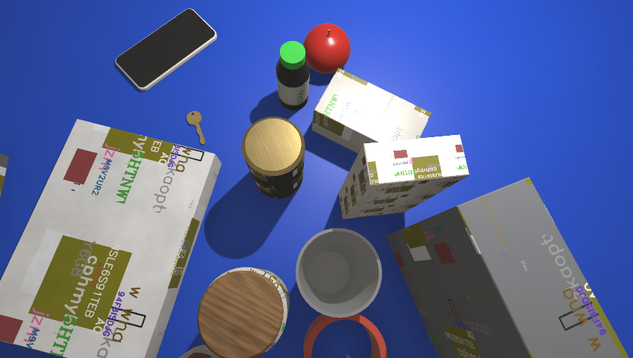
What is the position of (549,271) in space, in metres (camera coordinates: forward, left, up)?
(0.251, -0.167, -0.066)

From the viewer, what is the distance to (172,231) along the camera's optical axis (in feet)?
1.358

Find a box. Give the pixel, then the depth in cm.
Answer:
[365,113], 44.2 cm

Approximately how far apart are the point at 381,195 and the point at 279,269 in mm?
184

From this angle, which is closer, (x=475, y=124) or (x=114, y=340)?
(x=114, y=340)

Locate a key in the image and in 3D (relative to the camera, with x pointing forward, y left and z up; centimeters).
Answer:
[196, 122], at (49.2, 16.8, 7.9)

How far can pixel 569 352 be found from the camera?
23.8cm

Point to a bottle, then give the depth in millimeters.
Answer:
(292,76), 428 millimeters

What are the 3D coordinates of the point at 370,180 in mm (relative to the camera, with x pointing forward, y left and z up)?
(292, -45, -2)

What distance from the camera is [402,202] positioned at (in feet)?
1.300

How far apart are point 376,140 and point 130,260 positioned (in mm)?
322

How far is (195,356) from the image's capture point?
35.9 cm

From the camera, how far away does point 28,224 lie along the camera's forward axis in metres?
0.407

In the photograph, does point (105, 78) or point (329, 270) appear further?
point (105, 78)

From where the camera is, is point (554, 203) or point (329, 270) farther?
point (554, 203)

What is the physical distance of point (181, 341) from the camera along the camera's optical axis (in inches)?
16.60

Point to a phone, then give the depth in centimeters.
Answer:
(166, 49), 51.4 centimeters

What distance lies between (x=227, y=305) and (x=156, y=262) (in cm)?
14.6

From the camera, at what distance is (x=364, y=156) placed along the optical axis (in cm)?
30.2

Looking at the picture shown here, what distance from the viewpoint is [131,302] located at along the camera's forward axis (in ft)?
1.284

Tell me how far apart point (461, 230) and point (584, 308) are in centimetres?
9.5
